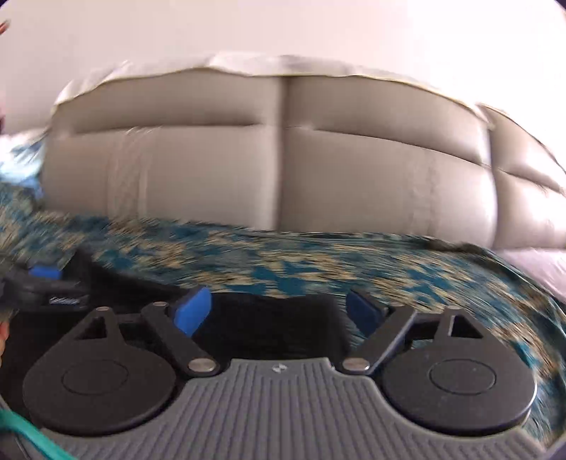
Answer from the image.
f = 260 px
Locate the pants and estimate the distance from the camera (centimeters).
(269, 318), 21.3 centimeters
